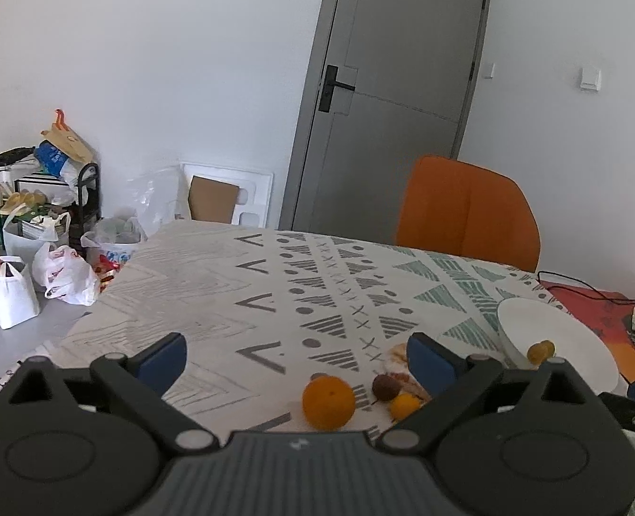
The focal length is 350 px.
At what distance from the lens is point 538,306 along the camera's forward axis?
44.7 centimetres

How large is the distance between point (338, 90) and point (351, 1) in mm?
480

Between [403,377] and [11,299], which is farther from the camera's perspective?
[11,299]

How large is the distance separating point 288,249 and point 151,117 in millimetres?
1411

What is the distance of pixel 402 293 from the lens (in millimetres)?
468

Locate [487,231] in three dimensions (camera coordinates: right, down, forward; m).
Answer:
(0.477, -0.074, 0.911)

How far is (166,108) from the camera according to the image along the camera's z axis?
149.6 cm

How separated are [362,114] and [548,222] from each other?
1007 millimetres

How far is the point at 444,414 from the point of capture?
2.72 inches

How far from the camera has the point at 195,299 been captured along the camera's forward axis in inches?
14.34

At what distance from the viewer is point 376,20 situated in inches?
56.35

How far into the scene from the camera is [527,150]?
1.241m

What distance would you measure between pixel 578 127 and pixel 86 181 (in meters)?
2.120

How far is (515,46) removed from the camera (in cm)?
125.4

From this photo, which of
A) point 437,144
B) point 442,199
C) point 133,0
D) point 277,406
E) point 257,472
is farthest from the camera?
point 437,144

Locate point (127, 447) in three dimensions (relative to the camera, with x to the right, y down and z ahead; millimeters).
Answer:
(-34, 35, 51)

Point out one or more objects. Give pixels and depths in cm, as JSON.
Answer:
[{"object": "orange", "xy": [329, 402], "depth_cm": 24.4}]

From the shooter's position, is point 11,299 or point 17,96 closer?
point 11,299
